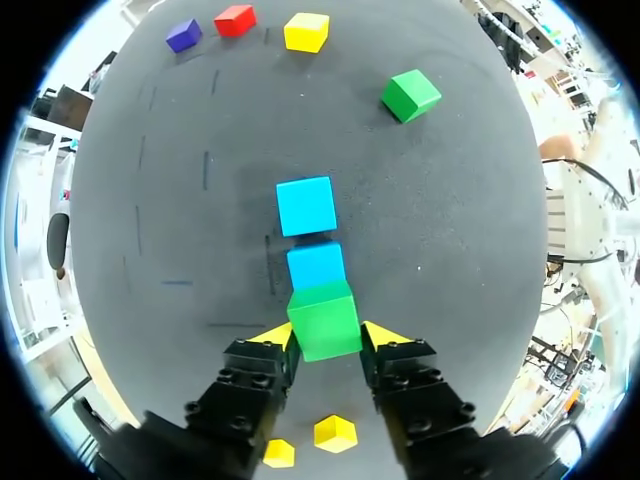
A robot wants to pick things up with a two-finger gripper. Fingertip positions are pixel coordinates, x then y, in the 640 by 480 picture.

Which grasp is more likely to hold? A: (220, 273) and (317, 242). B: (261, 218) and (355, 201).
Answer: B

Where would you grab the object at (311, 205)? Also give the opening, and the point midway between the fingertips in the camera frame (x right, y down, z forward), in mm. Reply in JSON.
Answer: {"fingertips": [[268, 216], [347, 203]], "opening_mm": 53, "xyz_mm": [-14, -23, 135]}

